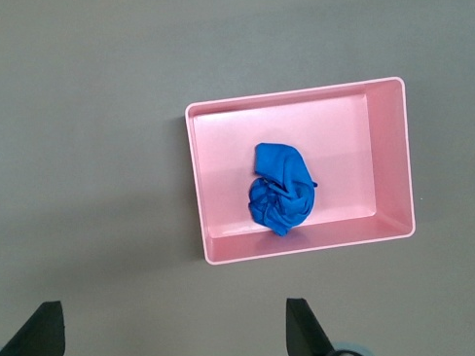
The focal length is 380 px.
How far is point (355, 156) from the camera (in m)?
0.648
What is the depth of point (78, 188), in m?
0.643
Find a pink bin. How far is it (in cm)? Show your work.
Location: (347, 128)
Endpoints: (196, 184), (408, 157)
Size in pixels = √((408 − 196)² + (184 − 157)²) = 214 px
Real size ≈ 33.6 cm
Distance = focal length × real size / size in pixels = 380 × 33.6 / 214 = 59.7 cm
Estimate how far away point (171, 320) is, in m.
0.674
